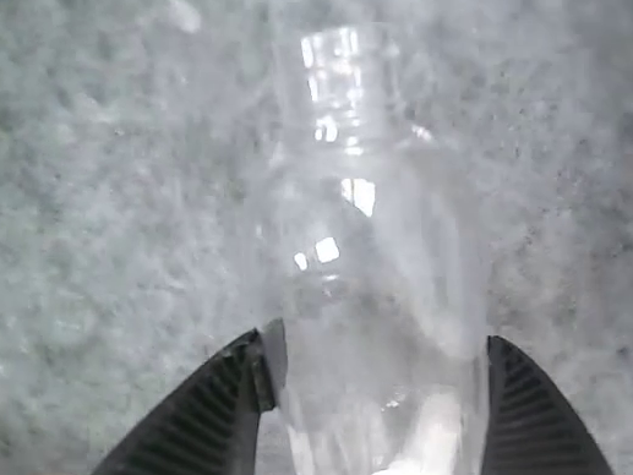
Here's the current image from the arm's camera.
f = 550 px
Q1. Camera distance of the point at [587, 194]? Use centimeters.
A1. 14.1cm.

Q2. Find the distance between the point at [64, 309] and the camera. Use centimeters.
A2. 16.2cm.

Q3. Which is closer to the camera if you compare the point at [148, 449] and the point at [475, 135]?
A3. The point at [148, 449].

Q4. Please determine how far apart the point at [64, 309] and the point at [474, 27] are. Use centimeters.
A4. 13.3cm.

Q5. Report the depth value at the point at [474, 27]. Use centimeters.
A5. 12.9cm.

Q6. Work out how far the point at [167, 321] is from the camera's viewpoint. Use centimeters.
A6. 16.2cm.

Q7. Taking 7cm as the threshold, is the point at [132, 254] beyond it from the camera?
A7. Yes.

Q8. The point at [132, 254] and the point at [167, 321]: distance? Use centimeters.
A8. 2.2cm.

